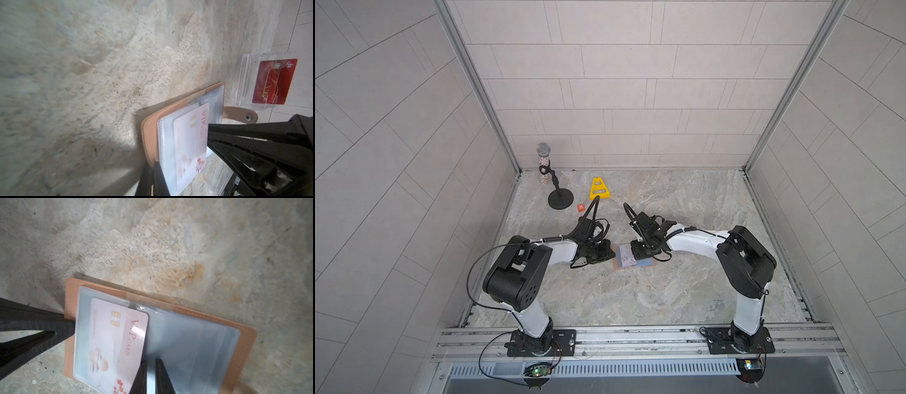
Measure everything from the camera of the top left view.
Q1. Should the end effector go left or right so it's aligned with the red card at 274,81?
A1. right

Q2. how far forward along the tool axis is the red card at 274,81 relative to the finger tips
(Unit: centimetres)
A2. 15.4 centimetres

